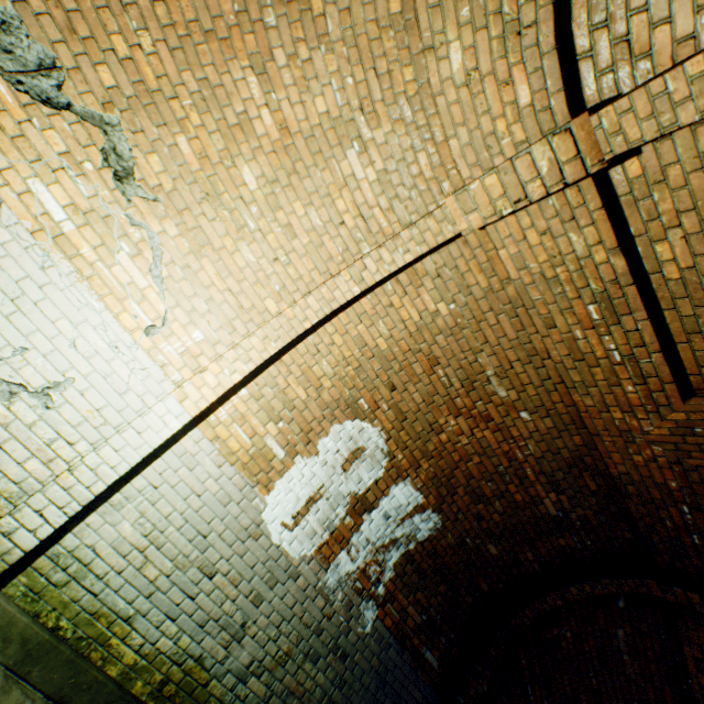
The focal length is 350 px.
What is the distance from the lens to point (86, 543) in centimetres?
266

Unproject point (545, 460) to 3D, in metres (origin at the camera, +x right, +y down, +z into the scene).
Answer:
(2.28, 1.28, 4.16)

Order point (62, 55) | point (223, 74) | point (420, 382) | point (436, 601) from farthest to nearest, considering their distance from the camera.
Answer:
point (436, 601)
point (420, 382)
point (223, 74)
point (62, 55)

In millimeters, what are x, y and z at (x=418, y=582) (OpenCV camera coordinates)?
(823, 2851, 4355)

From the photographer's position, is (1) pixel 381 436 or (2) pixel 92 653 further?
(1) pixel 381 436

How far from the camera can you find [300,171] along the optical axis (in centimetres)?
325

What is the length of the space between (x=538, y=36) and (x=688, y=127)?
999mm

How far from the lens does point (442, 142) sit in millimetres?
2896

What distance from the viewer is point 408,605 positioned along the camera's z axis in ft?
14.0

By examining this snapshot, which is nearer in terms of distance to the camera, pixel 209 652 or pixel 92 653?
pixel 92 653

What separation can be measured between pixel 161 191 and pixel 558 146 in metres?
3.05

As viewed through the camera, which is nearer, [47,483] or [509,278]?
[47,483]

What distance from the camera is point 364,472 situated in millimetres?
4047

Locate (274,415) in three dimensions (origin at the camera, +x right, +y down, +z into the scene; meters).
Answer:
(-0.79, 0.64, 3.59)

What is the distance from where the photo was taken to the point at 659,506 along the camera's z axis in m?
3.64

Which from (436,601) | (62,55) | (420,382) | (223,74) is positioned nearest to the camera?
(62,55)

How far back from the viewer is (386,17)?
8.46ft

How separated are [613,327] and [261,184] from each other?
328 centimetres

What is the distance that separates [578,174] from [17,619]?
470 centimetres

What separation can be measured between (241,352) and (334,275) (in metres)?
1.17

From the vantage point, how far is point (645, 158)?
2.19m

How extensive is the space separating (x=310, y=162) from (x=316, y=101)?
458 mm

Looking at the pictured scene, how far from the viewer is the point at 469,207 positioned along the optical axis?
2.85 meters
